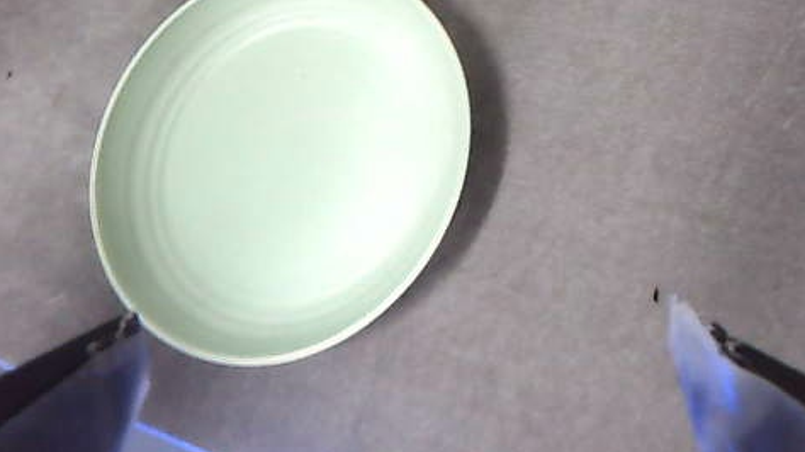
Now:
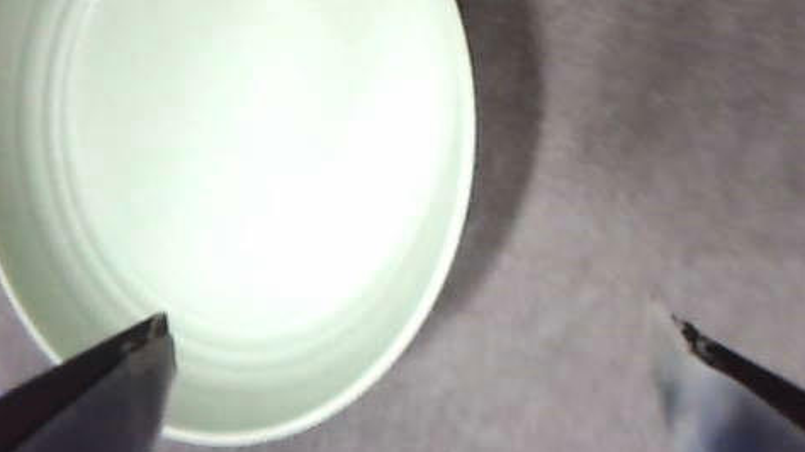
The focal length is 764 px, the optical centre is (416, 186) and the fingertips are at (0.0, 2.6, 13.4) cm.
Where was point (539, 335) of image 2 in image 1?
[506, 280]
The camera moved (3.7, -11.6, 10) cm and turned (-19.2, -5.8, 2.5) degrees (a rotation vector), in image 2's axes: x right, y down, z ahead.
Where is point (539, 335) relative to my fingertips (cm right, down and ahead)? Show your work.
Same point in image 1: (506, 280)
Lens distortion: small
Corrected for the turn = (506, 280) rotated by (19.2, 5.8, -2.5) degrees = (587, 14)
Shift in y = 14 - 335 = -321 px
Pixels from centre = 14 - 186 = -172 px
Depth = (focal length · move down - pixels from centre · move ahead) / shift = (764 · (-11.6) - (-172) · 10) / (-321) = (-8862.4 - (-1720)) / (-321) = -7142.4 / (-321) = 22.3 cm
Right of the camera = (x - centre x) · depth / focal length = (539 - 416) · 22.3 / 764 = 3.6 cm
Down from the camera = (y - centre y) · depth / focal length = (335 - 186) · 22.3 / 764 = 4.3 cm
Offset = (right, down, depth) - fingertips = (3.6, 4.3, 22.3) - (0.0, 2.6, 13.4) = (3.6, 1.7, 8.9) cm
Between the fingers? no
